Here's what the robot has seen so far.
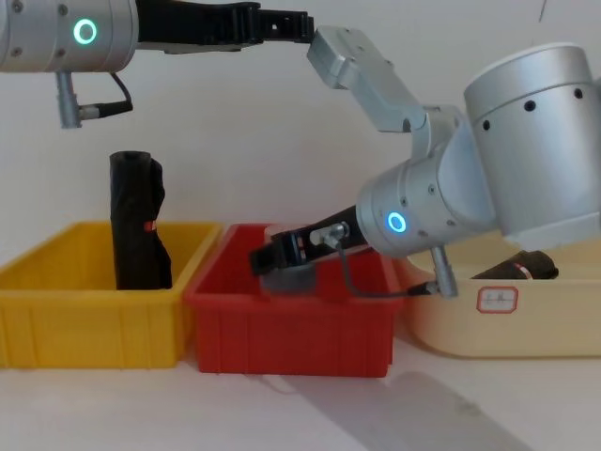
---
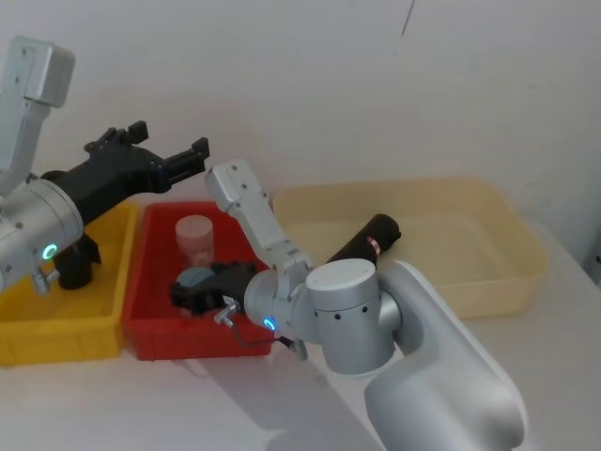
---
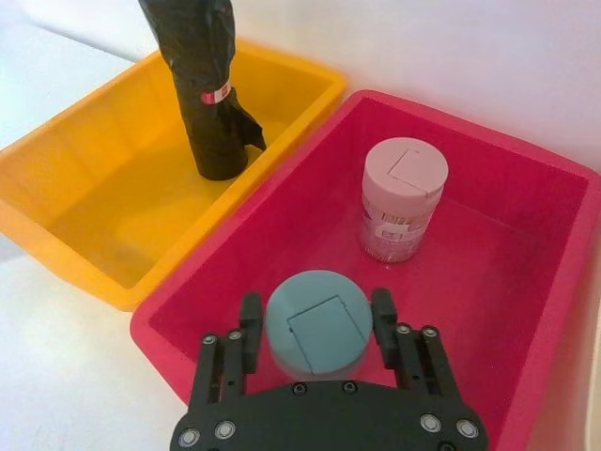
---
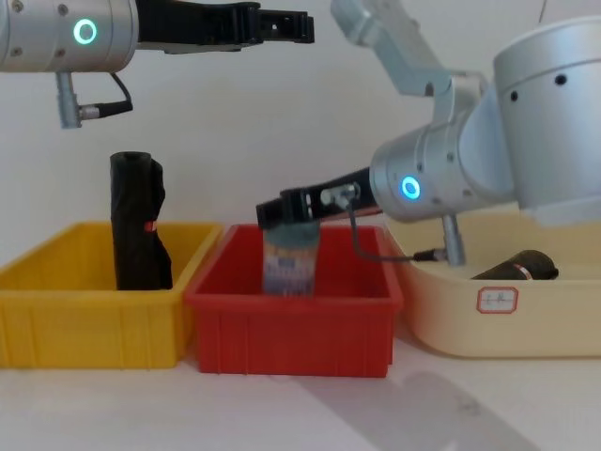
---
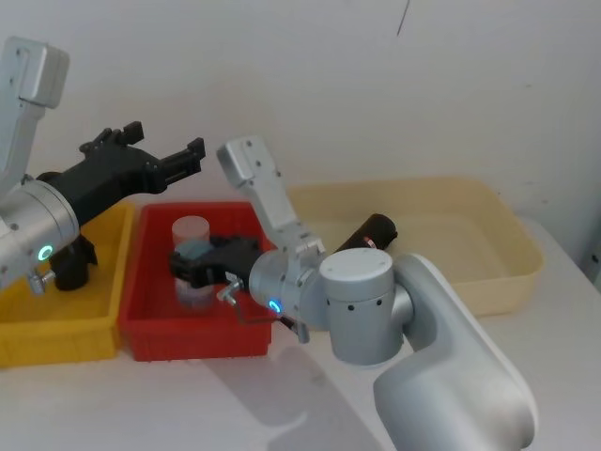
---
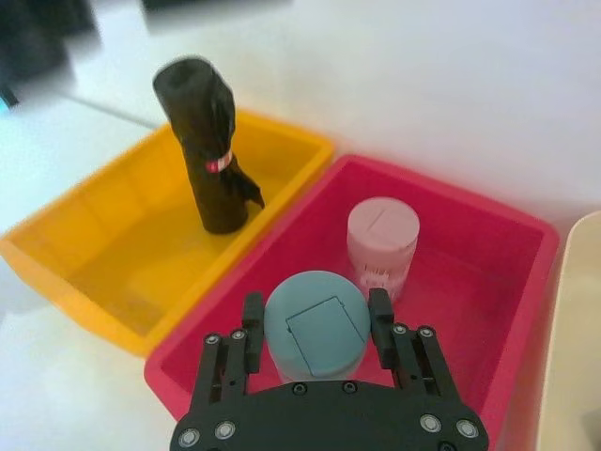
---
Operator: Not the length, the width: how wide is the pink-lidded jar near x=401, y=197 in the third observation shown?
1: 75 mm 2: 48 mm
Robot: 2: 48 mm
